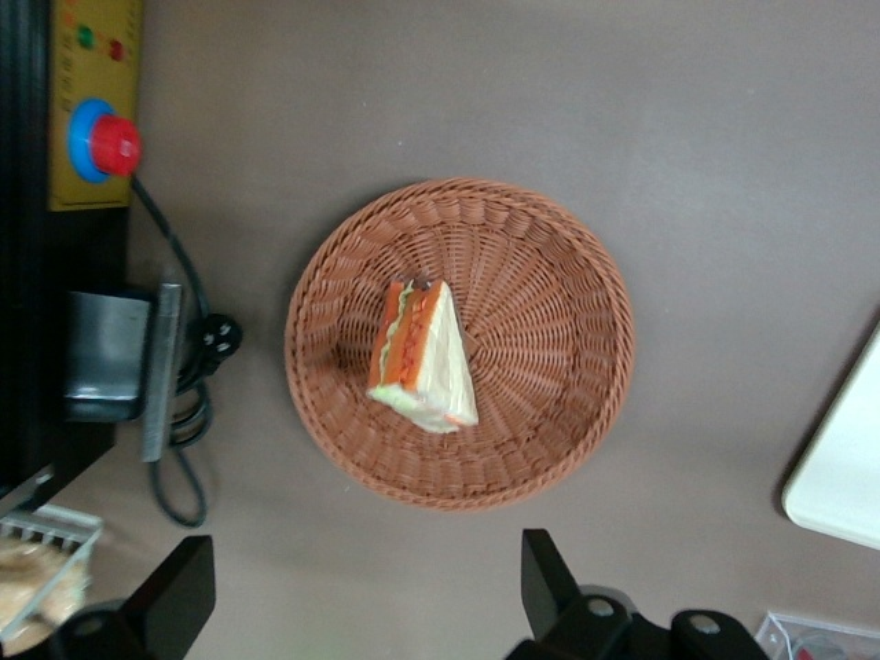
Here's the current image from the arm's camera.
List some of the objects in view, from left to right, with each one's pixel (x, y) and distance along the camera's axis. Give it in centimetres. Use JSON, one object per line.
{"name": "white plastic basket", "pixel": [76, 534], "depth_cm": 49.2}
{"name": "black yellow control box", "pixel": [95, 44], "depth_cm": 34.0}
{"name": "sandwich wedge", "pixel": [420, 370], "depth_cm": 36.6}
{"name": "brown wicker basket", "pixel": [545, 311], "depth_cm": 47.5}
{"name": "white tray", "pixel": [835, 490], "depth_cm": 54.6}

